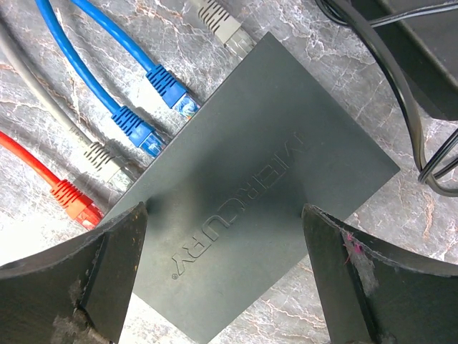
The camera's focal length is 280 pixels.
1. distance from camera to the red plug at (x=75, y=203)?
16.4 centimetres
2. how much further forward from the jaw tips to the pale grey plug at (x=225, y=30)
6.7 centimetres
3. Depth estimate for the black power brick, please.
12.4 centimetres
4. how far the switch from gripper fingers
1.9 centimetres
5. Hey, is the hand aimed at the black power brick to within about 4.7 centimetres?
no
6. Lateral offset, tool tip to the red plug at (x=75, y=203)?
left 8.8 centimetres
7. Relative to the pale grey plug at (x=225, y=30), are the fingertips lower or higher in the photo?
lower
